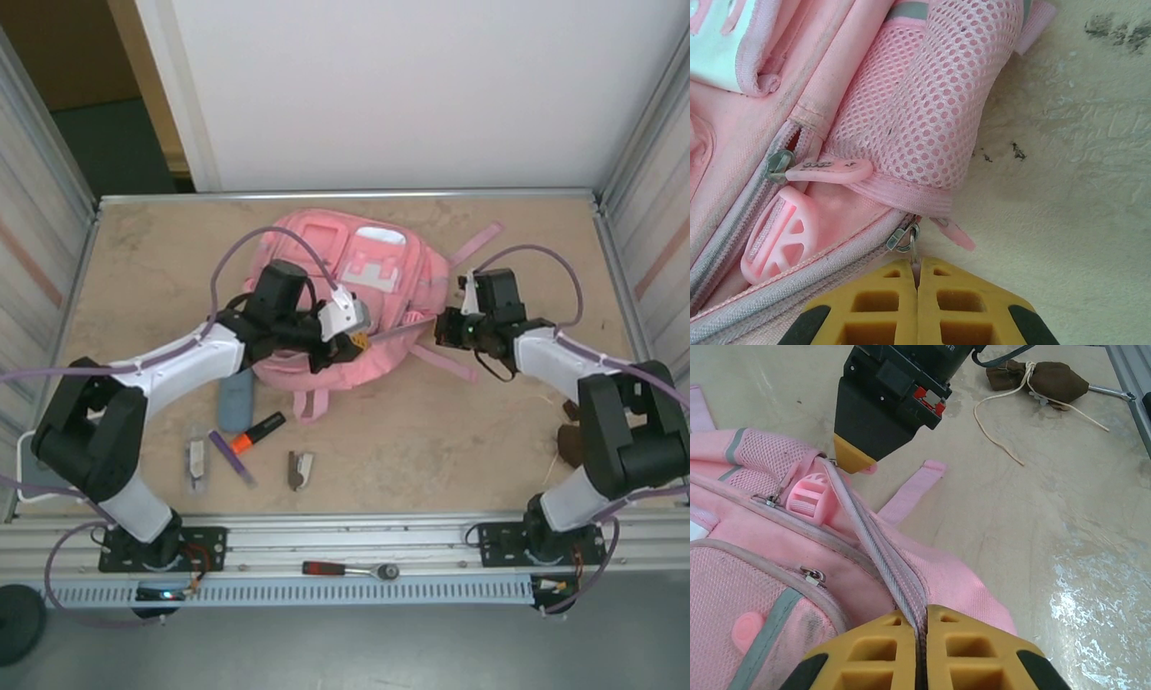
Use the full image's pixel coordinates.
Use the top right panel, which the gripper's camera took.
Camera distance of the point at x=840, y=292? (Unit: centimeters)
about 6.9 centimeters
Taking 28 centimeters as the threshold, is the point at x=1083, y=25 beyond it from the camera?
no
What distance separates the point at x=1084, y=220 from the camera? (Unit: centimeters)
about 12.9 centimeters
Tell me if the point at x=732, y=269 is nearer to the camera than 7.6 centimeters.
no
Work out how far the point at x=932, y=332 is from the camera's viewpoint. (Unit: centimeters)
about 5.5 centimeters
